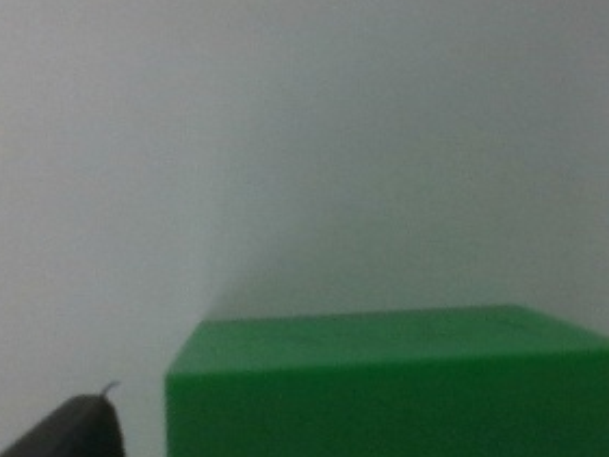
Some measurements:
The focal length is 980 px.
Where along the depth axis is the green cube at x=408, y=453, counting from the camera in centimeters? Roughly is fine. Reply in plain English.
Approximately 11 cm.
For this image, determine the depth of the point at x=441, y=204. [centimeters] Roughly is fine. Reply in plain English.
I'd say 16 cm.
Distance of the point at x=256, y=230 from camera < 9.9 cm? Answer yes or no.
no
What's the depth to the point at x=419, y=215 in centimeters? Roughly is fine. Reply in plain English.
Maybe 16 cm.
